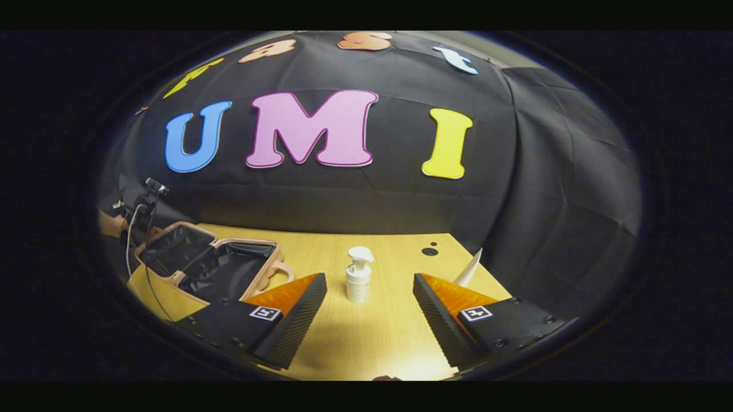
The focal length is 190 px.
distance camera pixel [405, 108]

45.1 centimeters.

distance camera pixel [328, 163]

48.1 centimeters.

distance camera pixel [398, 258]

50.6 centimeters.

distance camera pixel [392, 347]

23.1 centimeters.

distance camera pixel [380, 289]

38.5 centimeters.

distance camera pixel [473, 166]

54.2 centimeters.

